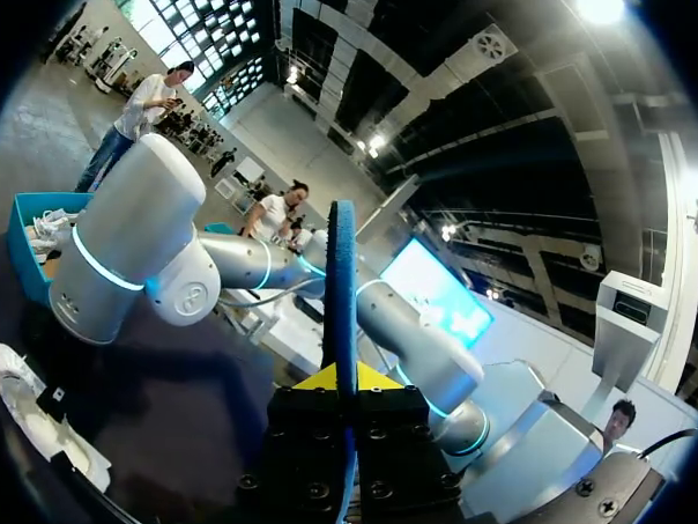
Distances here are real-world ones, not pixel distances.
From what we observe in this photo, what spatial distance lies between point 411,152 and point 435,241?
11.125 feet

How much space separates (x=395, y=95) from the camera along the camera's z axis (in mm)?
4972

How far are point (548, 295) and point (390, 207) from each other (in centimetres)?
595.2

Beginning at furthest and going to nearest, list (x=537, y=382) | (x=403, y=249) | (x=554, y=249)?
(x=554, y=249) > (x=403, y=249) > (x=537, y=382)

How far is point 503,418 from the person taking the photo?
0.365m

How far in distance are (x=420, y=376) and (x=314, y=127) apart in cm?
917.8

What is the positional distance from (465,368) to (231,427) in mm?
593

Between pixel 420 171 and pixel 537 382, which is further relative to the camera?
pixel 420 171

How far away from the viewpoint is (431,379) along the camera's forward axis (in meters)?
0.300

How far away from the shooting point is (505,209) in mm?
5229

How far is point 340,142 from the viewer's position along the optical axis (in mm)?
8056

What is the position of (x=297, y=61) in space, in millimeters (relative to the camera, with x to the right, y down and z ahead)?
(-1676, -6529, 5853)

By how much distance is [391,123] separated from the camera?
5.936 metres

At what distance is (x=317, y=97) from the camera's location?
721.3cm

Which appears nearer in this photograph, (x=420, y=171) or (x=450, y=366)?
(x=450, y=366)

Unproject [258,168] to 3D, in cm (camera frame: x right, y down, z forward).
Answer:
(-306.3, -318.2, 745.7)

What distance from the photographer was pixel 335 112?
7043 millimetres
